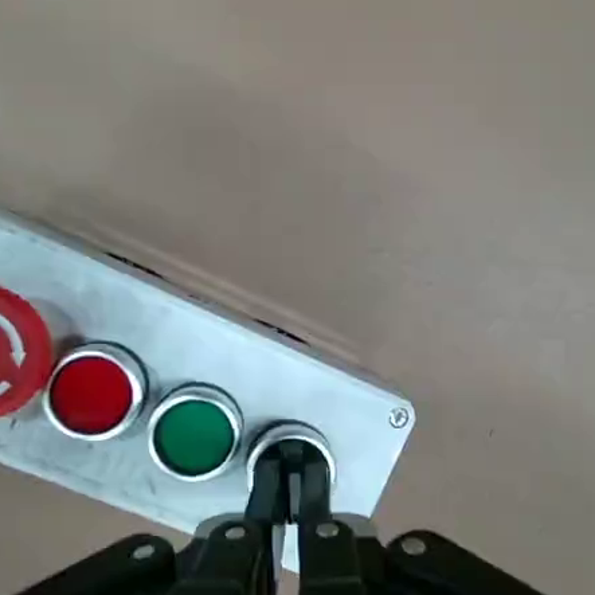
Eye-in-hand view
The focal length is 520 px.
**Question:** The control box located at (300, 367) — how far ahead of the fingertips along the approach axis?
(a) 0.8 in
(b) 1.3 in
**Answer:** (a)

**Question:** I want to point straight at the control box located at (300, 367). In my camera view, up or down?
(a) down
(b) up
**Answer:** (b)

